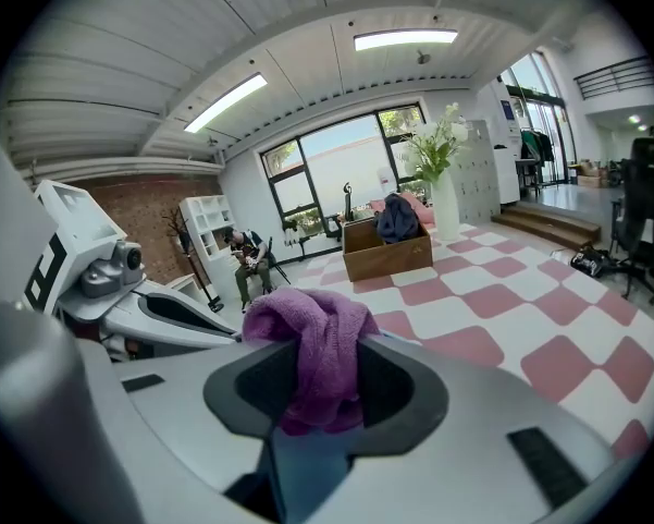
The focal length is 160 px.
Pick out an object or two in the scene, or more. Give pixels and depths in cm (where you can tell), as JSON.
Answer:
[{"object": "blue plate", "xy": [299, 474]}, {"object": "cloth", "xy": [317, 345], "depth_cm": 9.3}]

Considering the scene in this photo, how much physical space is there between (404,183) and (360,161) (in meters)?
0.962

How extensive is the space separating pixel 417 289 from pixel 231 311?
2569 millimetres

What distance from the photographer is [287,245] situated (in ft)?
11.528

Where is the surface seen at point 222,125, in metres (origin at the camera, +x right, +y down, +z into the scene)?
(-1.799, -2.290, 1.999)

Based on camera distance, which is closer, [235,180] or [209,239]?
[209,239]

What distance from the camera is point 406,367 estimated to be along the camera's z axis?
63mm

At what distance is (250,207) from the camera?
10.803 ft

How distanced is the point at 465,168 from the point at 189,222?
4650 millimetres

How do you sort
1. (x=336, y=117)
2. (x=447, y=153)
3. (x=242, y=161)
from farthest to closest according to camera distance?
(x=242, y=161) → (x=336, y=117) → (x=447, y=153)

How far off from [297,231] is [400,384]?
3.588 m

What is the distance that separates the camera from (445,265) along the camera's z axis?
0.304m

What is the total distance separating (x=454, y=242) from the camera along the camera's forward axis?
0.381m

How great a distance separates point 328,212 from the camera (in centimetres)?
331.1

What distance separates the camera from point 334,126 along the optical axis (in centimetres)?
266.1

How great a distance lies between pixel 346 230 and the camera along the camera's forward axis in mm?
438

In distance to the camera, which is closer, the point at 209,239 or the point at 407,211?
the point at 407,211

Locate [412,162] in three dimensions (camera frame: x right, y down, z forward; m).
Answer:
(0.215, -0.246, 0.340)
